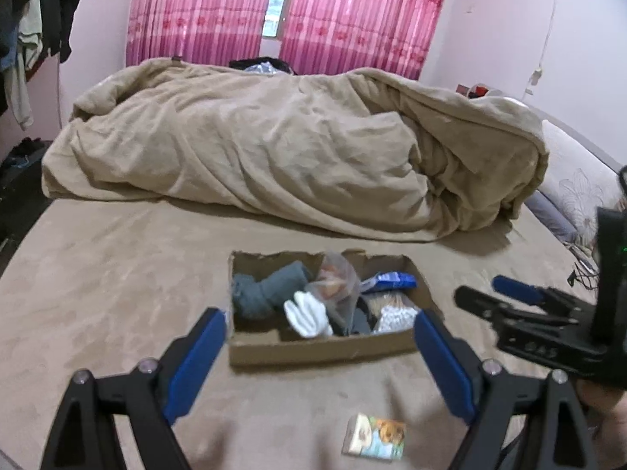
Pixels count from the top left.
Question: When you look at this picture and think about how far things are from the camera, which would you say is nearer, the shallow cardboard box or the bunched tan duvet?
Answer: The shallow cardboard box

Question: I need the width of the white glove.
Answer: 41 mm

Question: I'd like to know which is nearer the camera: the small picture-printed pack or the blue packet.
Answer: The small picture-printed pack

